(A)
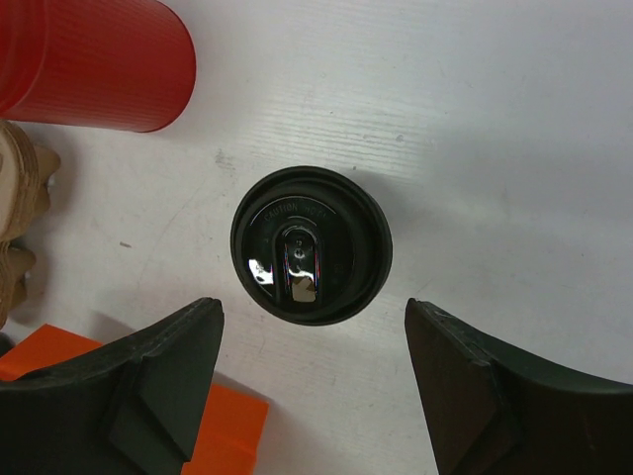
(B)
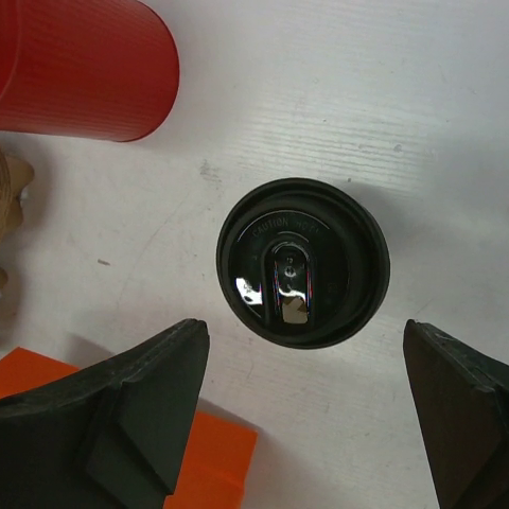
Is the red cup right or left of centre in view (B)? left
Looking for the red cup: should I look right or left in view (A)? left
